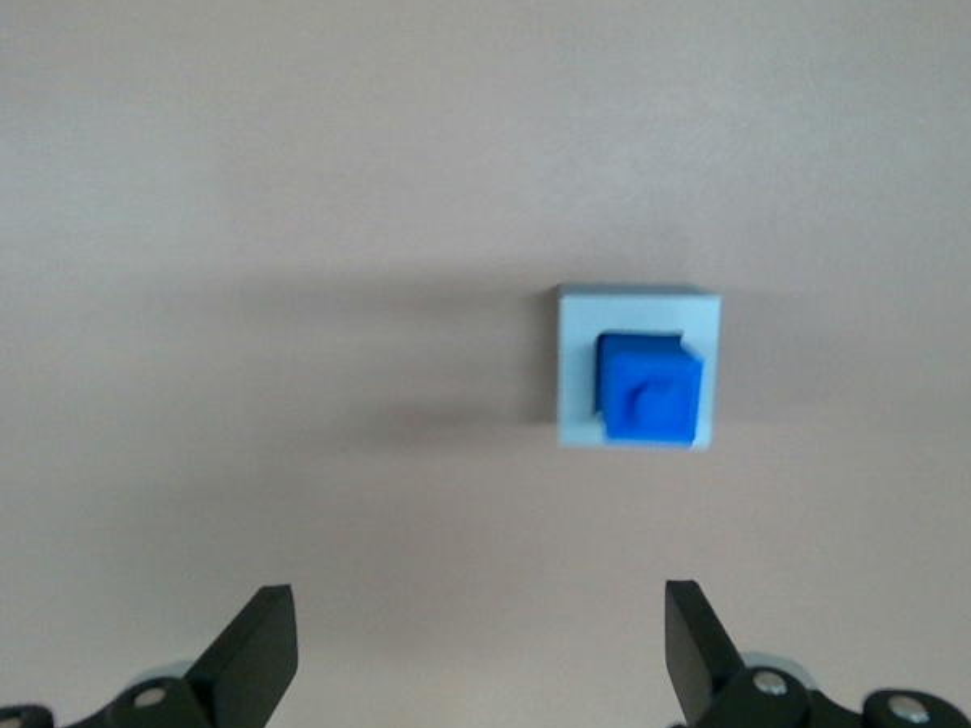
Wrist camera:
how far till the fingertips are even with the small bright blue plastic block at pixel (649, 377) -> 15.9 cm
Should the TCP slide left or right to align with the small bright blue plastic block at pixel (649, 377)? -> right
